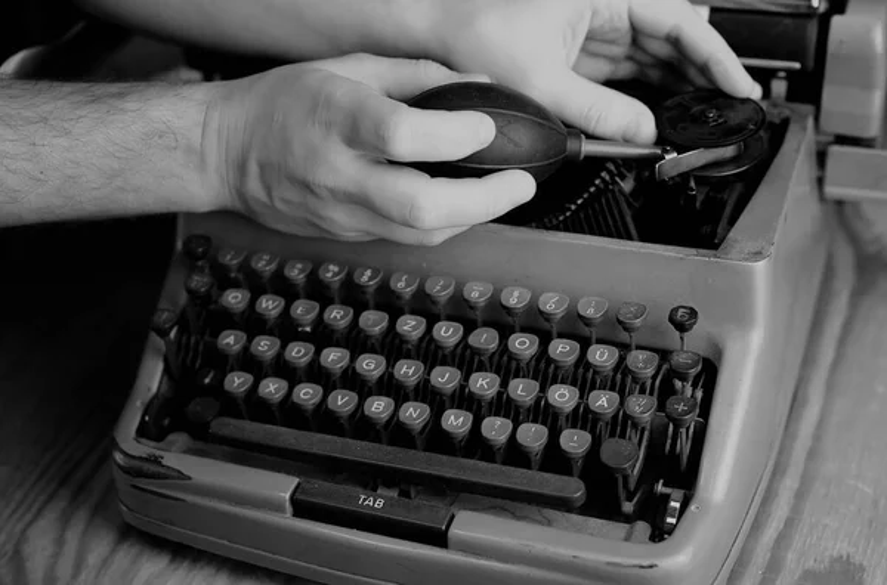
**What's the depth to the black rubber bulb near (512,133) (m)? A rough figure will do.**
0.76 m

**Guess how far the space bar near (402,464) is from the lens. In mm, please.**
760 mm

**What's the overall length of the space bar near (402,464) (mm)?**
169 mm

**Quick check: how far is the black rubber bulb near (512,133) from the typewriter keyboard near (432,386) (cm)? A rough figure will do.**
12 cm

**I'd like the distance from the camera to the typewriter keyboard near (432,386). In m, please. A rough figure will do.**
0.77 m

